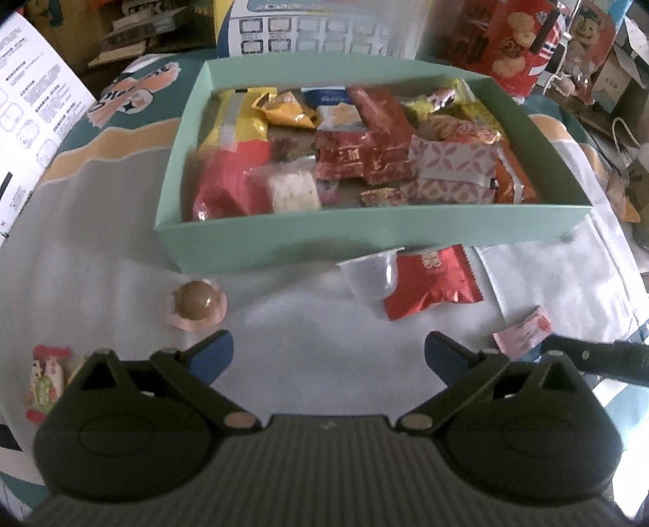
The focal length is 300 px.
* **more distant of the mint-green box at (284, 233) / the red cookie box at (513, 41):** red cookie box
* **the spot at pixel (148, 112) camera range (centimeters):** 29.9
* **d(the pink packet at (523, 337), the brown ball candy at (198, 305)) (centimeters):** 23.9
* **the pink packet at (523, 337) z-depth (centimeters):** 19.2
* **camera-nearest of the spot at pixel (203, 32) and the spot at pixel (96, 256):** spot at pixel (96, 256)
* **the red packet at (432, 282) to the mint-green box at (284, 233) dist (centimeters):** 10.6
